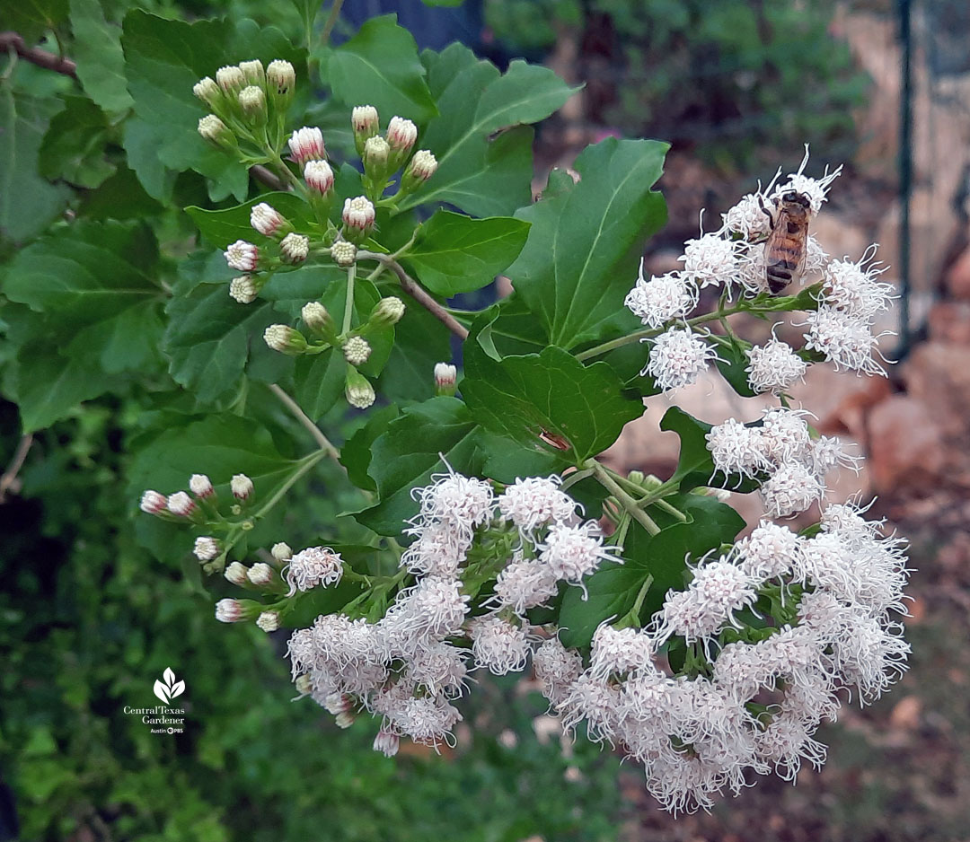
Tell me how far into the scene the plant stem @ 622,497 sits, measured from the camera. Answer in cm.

18.1 cm from the camera.

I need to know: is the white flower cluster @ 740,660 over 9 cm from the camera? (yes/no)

yes

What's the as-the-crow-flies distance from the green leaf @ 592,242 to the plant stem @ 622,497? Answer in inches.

approx 1.4 in

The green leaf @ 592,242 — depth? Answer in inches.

Approximately 7.6 in.

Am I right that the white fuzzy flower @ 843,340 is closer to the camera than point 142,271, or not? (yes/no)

yes

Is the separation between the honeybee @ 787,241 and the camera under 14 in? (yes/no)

yes

